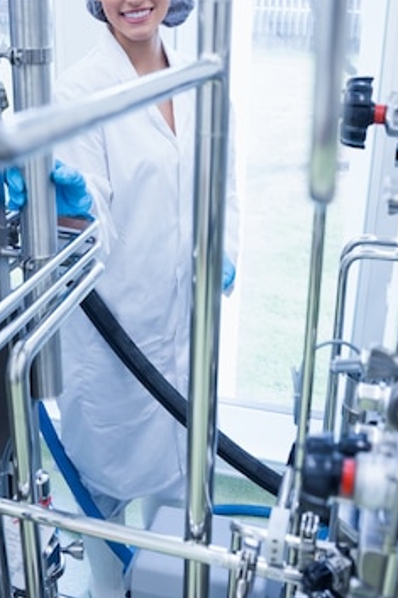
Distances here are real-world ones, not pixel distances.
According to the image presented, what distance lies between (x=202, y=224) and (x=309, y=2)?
50.4 inches

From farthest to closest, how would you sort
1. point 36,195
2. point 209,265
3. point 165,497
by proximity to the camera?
point 165,497, point 36,195, point 209,265

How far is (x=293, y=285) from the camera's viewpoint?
10.1 feet

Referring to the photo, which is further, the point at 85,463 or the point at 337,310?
the point at 85,463

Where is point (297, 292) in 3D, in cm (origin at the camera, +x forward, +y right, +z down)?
(303, 43, -3)

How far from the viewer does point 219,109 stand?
0.58 meters

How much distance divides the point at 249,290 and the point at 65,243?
2.00 m

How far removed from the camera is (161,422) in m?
1.52

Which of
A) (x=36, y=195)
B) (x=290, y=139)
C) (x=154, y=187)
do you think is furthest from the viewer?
(x=290, y=139)

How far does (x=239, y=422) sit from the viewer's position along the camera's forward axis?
7.14 feet

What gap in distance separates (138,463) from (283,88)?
1173 millimetres

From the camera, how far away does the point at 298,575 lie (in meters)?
0.68

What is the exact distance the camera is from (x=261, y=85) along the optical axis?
1886 mm

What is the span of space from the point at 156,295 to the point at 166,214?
0.17 meters

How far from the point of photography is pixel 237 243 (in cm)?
159

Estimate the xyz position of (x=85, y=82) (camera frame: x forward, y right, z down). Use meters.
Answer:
(1.36, -0.23, -0.44)

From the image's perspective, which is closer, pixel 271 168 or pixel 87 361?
pixel 87 361

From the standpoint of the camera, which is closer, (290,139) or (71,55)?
(71,55)

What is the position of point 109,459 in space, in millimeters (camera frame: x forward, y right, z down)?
(1532, -196, 348)

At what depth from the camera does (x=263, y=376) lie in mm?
2435

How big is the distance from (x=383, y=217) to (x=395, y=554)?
1.30 meters

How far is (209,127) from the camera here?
584 millimetres

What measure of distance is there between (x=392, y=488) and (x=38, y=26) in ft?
2.28
